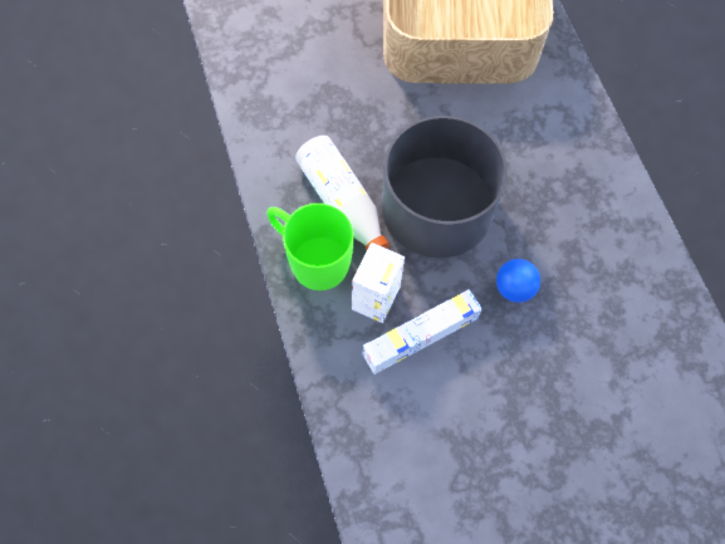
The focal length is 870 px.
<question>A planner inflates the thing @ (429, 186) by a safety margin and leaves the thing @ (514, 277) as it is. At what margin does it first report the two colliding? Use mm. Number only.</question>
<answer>50</answer>
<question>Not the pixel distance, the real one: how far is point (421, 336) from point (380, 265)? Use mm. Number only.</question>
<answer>109</answer>
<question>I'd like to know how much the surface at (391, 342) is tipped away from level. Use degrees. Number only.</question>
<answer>0</answer>
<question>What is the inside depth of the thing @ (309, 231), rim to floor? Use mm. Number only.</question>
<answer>92</answer>
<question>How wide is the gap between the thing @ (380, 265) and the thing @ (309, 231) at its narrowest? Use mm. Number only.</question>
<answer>22</answer>
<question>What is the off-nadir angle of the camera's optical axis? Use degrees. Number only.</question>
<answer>22</answer>
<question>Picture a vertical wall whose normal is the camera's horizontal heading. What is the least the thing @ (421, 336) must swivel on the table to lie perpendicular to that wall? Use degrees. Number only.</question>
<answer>58</answer>
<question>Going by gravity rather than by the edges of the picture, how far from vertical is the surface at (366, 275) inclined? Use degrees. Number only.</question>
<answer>90</answer>
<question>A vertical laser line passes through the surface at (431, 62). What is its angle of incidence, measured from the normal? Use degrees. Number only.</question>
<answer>90</answer>
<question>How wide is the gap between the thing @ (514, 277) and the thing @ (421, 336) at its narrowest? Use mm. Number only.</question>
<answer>38</answer>
